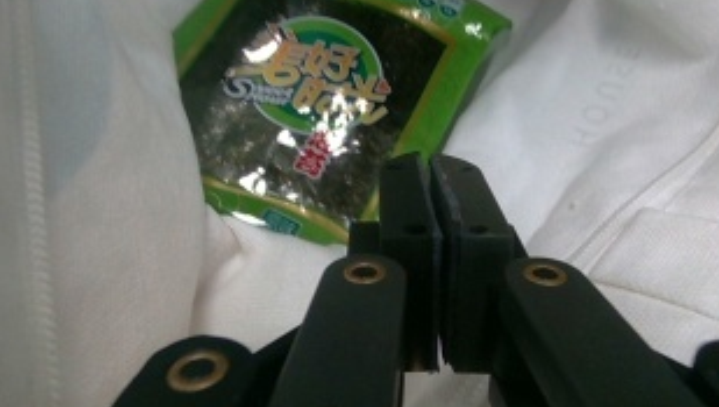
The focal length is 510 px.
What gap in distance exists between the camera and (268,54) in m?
0.19

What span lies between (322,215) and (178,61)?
7.7cm

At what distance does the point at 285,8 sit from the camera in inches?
7.70

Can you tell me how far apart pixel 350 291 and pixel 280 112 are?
0.397 feet

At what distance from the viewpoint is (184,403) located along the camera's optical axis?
0.06 metres

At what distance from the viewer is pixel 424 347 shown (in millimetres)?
87

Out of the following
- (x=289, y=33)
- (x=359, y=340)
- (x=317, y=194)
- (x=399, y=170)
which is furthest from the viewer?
(x=289, y=33)

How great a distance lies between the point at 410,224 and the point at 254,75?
0.393 ft

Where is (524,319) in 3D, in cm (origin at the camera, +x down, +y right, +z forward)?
(1.6, 2.2, 6.7)

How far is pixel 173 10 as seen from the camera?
7.27 inches

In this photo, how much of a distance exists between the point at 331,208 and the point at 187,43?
8.1 centimetres

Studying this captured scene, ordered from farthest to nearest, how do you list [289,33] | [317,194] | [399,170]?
[289,33]
[317,194]
[399,170]

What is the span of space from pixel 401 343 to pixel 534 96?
0.460 feet

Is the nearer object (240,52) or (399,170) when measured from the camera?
(399,170)

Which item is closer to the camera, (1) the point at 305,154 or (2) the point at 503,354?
(2) the point at 503,354

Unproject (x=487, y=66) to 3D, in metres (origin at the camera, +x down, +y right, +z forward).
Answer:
(-0.054, 0.051, 0.197)

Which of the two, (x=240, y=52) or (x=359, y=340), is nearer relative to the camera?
(x=359, y=340)

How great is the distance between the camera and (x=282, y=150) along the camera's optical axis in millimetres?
177

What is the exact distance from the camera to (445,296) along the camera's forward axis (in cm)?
8.7

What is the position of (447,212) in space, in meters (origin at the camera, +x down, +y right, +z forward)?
(0.002, 0.016, 0.090)

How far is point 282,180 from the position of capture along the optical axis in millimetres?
173

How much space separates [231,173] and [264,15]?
6.5cm

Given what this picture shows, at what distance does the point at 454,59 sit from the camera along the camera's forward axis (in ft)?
0.63
